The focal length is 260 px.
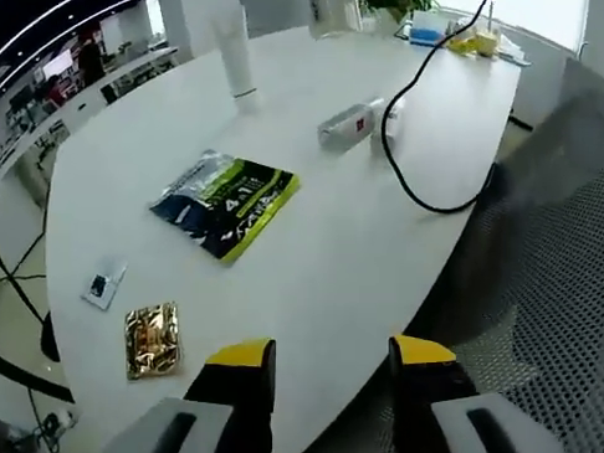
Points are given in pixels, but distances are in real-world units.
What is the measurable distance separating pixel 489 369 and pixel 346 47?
86.3 cm

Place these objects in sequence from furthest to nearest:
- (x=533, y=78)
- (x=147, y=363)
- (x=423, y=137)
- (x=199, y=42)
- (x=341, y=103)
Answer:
(x=199, y=42), (x=533, y=78), (x=341, y=103), (x=423, y=137), (x=147, y=363)

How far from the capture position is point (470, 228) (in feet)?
0.69

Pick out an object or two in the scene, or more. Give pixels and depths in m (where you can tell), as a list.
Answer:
- clear bottle (332, 4)
- small card (103, 284)
- mesh chair (589, 279)
- table (329, 266): 0.204 m
- small silver-white bottle (348, 124): 0.295 m
- gold sachet (151, 339): 0.178 m

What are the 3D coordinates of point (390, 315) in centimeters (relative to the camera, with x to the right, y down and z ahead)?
(6.1, 6.4, 17.0)

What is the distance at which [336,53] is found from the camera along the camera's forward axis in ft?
2.04

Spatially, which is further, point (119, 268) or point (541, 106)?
point (541, 106)

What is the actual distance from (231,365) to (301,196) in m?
0.19

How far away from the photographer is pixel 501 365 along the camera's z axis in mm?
115

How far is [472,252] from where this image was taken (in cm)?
19.3

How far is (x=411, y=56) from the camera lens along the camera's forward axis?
0.59 metres

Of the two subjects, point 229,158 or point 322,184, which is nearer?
point 322,184

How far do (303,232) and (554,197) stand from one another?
0.23 meters

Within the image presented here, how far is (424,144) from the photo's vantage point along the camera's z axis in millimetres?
293

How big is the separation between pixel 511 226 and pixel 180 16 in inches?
119.68

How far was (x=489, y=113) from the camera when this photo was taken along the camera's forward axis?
13.54 inches

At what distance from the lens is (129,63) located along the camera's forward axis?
1991 millimetres

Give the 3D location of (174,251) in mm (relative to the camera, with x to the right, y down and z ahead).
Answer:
(-125, 25, 235)
